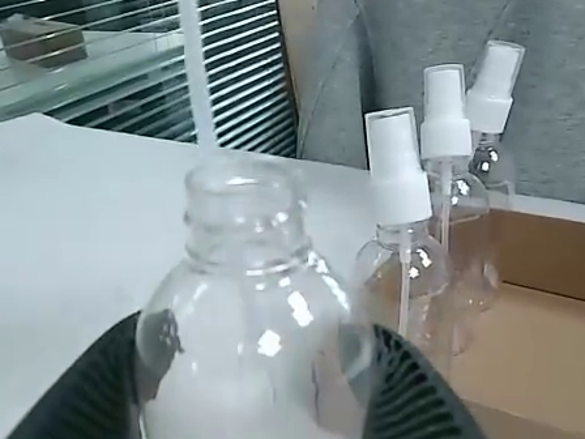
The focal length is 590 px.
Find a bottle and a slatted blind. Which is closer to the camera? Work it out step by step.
Bottle: at (255, 362), depth ≈ 9.9 cm
Slatted blind: at (86, 84), depth ≈ 88.2 cm
Comparison: 9.9 < 88.2
Answer: bottle
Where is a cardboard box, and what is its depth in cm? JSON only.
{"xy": [571, 378], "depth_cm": 30.1}
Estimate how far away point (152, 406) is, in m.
0.103
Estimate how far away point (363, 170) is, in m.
0.536
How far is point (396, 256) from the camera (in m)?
0.227
